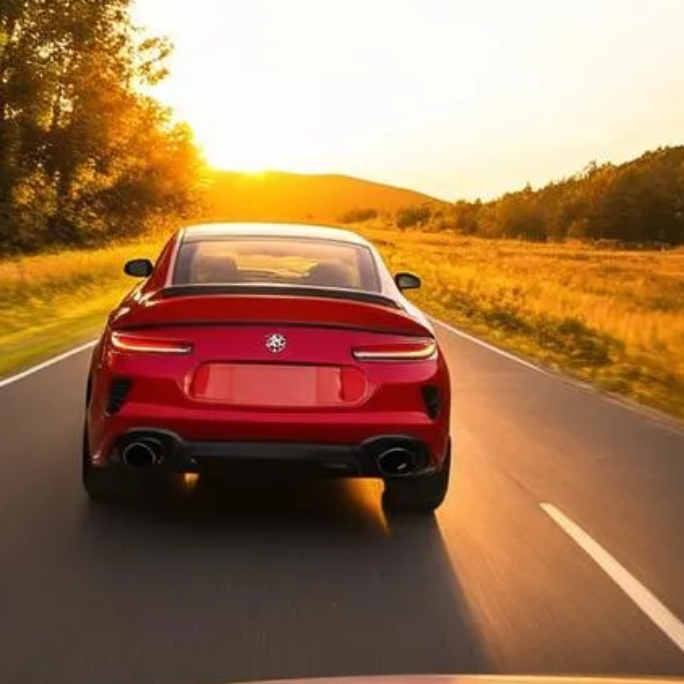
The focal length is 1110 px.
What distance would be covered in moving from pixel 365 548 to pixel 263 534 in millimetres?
555

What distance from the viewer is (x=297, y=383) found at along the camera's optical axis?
5788 mm

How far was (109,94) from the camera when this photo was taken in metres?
44.6

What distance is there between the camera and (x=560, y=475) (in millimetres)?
8098

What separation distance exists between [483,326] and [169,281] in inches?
707

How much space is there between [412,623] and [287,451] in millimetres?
1344

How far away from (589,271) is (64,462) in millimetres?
47035

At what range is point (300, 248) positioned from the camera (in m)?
6.88

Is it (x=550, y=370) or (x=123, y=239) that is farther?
(x=123, y=239)

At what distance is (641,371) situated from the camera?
16.4 metres

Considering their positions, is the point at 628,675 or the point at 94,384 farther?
the point at 94,384

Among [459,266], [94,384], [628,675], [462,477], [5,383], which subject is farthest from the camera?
[459,266]

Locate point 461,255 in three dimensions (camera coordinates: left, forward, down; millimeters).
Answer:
(-6952, 67372, -5338)

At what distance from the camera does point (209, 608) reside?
4.68m

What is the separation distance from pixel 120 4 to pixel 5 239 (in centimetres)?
1101

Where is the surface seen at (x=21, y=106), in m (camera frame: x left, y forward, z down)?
(12.05, 39.97, -8.86)

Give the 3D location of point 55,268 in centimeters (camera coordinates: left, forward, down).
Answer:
(799, 3010, -206)

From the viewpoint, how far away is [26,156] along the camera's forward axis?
142 feet

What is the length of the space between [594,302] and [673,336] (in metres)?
7.75

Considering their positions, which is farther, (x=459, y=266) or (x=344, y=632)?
(x=459, y=266)

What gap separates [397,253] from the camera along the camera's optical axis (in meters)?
58.4

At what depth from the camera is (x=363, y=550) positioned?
227 inches

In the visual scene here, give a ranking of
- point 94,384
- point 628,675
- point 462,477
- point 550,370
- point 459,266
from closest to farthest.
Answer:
point 628,675 < point 94,384 < point 462,477 < point 550,370 < point 459,266
